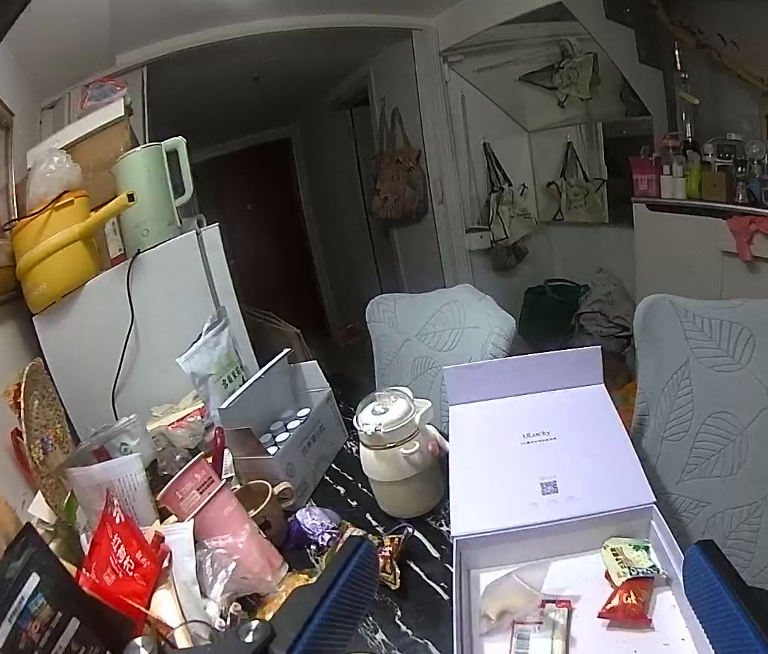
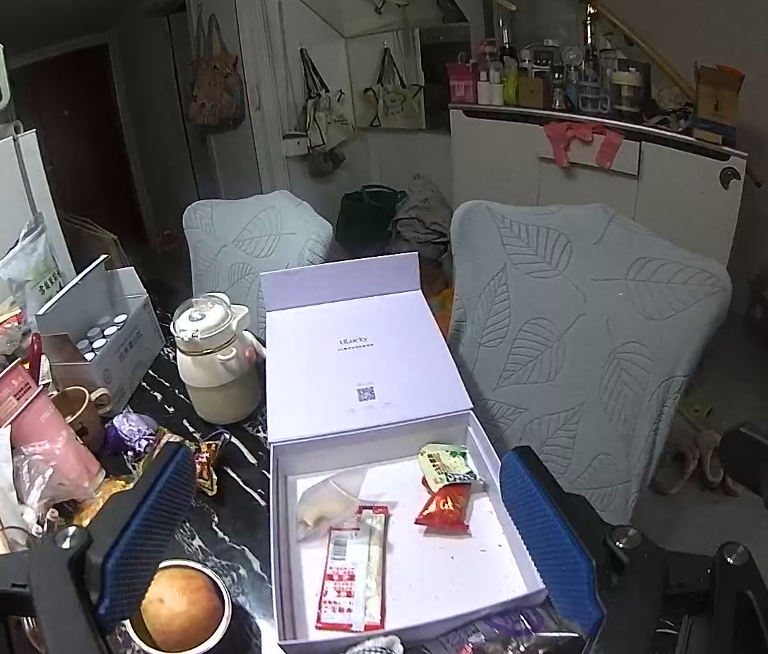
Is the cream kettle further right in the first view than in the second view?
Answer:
yes
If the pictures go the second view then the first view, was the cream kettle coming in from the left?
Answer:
yes
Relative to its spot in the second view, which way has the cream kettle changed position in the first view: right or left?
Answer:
right
